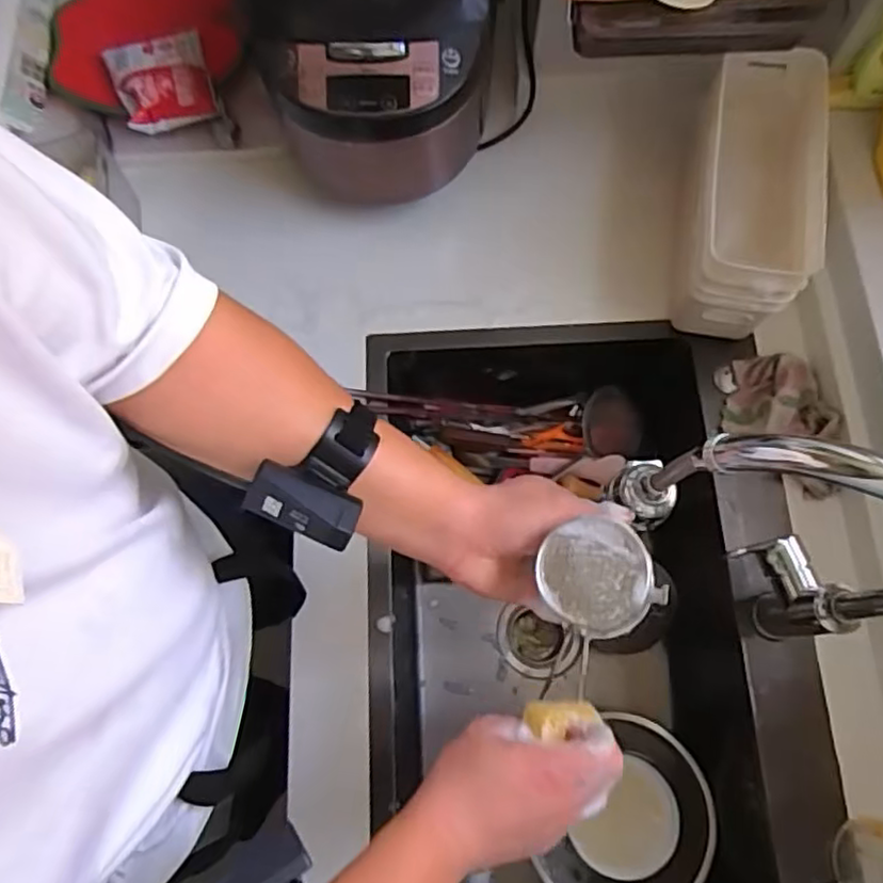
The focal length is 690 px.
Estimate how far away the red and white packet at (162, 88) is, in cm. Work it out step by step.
Endpoints: (117, 98), (207, 69)
Actual size ≈ 11.8 cm
Size in pixels = √((207 - 117)² + (98 - 69)²) = 95 px
Depth = focal length × actual size / size in pixels = 690 × 11.8 / 95 = 85.7 cm
